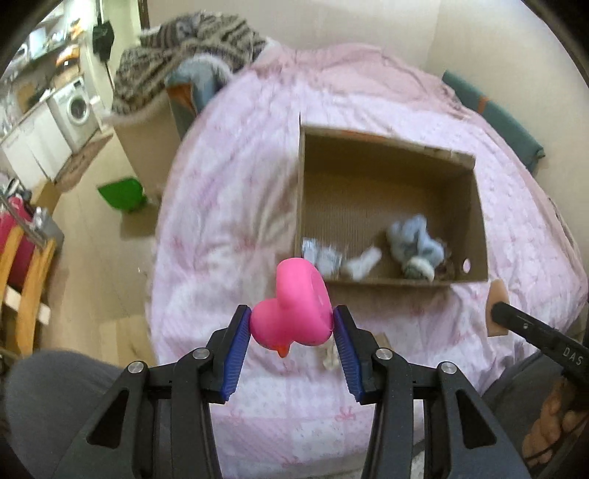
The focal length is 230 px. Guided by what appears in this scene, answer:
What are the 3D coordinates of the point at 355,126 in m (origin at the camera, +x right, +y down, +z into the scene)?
(0.187, -0.366, 0.580)

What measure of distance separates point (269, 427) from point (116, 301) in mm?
941

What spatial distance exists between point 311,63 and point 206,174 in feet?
3.963

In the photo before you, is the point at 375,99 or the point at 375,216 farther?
the point at 375,99

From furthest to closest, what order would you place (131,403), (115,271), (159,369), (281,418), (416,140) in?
(115,271) → (416,140) → (281,418) → (159,369) → (131,403)

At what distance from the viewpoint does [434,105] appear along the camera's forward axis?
0.851 m

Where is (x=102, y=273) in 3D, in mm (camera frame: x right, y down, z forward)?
(-930, 115, 821)

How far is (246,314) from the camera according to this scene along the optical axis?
111mm

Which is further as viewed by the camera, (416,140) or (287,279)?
(416,140)

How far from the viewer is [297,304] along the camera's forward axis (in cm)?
9.7

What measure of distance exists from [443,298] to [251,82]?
31.55 inches

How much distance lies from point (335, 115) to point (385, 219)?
0.464 m

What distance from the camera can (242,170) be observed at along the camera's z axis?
41.6cm

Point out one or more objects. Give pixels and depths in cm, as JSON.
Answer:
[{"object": "pink rubber duck", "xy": [296, 307], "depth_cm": 9.7}, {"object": "cream scrunchie", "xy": [330, 359], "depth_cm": 24.9}, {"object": "cardboard box", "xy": [387, 282], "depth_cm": 23.5}]

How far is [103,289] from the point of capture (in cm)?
78.6

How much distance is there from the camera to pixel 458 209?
0.310m

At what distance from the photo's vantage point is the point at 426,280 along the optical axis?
27.5 cm

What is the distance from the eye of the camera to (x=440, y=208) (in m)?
0.354
